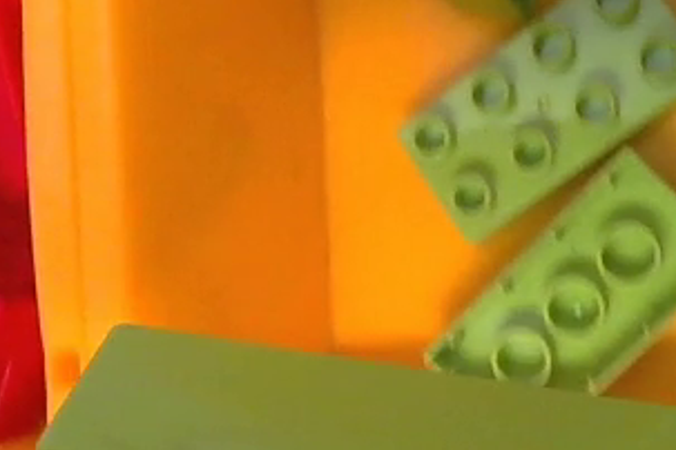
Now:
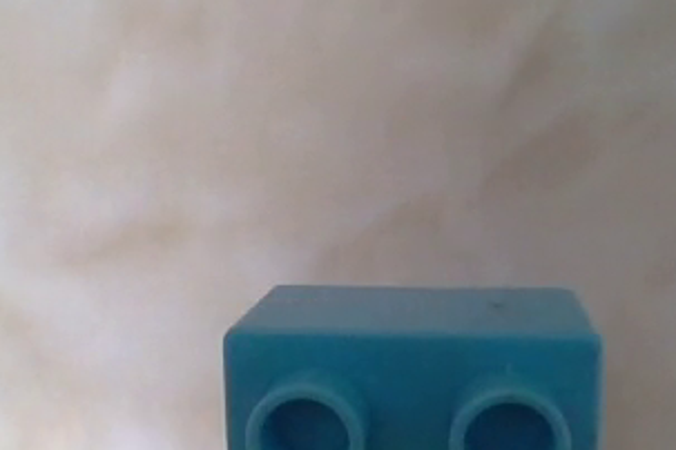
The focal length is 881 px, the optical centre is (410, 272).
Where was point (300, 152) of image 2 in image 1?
out of view
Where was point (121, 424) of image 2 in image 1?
out of view
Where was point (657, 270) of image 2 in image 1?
out of view
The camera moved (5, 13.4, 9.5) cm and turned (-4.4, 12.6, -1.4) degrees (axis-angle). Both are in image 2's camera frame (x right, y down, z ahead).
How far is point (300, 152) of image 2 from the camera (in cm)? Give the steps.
Match in image 1: out of view, so can't triangulate
Depth ~ 12.2 cm
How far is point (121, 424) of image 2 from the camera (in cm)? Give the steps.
Match in image 1: out of view, so can't triangulate
Depth ~ 13.1 cm
